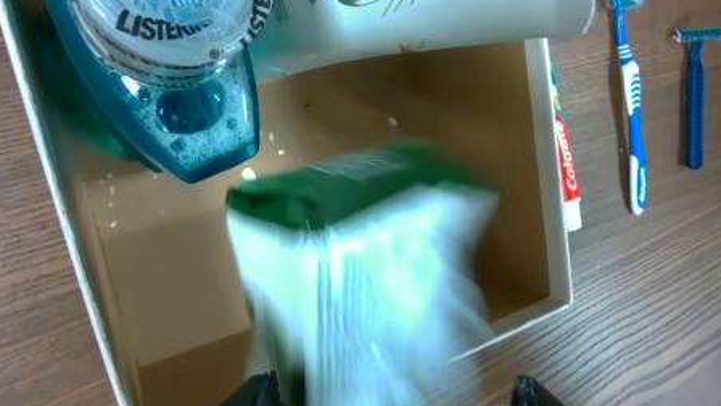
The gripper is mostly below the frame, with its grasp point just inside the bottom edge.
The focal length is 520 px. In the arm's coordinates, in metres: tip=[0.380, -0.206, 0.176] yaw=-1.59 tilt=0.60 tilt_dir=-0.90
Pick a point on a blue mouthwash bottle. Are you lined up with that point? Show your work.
Blue mouthwash bottle: pixel (164, 21)
Going straight down, the gripper lands at: (218, 252)
Gap right in the image ≈ -0.036 m
Gap up in the image ≈ 0.064 m
Image right, in the arm's axes = (cos(yaw), sin(yaw)) = (cos(-1.59), sin(-1.59)) = (-0.019, -1.000)
Image up, in the arm's axes = (-sin(yaw), cos(yaw)) = (1.000, -0.019)
Move = gap right · image right + gap up · image up = -0.036 · (-0.019, -1.000) + 0.064 · (1.000, -0.019) = (0.065, 0.035) m
Goal = tip + move = (0.380, -0.206) + (0.065, 0.035) = (0.445, -0.171) m
Length of the move = √(0.065² + 0.035²) = 0.074 m
Lined up (within 0.02 m)? 0.074 ≥ 0.02, so no
